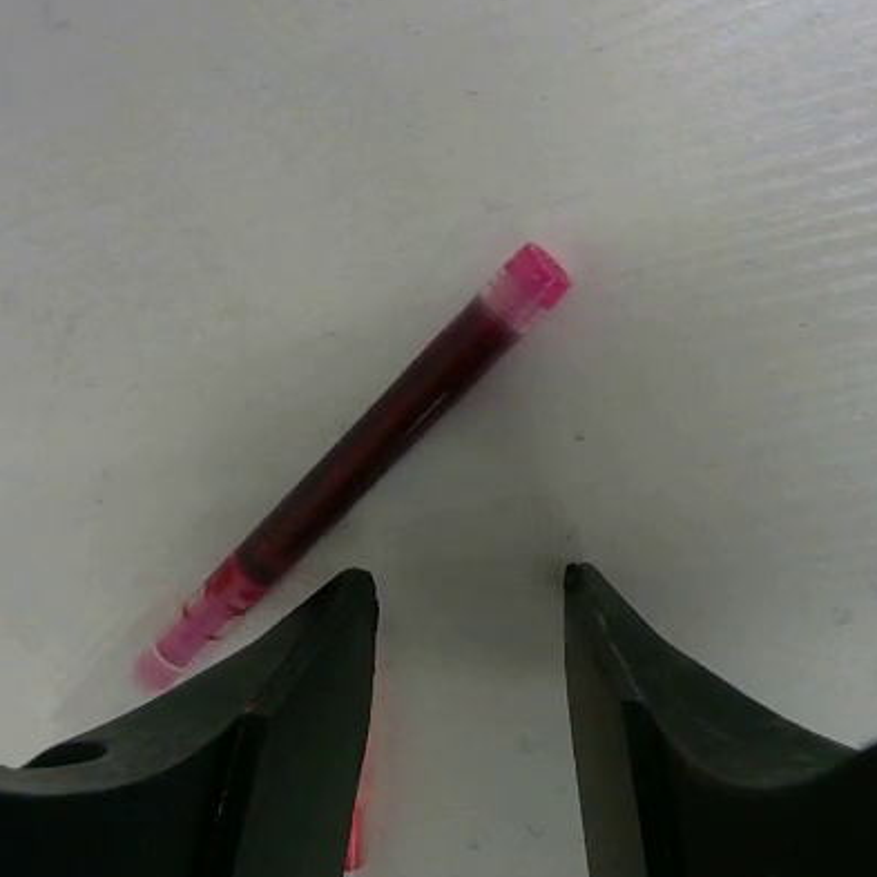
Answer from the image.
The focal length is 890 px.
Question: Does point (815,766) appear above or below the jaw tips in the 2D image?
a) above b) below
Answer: b

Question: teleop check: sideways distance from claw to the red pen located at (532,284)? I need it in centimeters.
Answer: Right by 1.0 centimetres.

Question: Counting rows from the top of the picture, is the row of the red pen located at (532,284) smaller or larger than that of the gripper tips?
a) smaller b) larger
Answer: a

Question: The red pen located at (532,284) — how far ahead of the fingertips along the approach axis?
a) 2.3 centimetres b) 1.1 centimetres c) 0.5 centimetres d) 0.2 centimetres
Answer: a

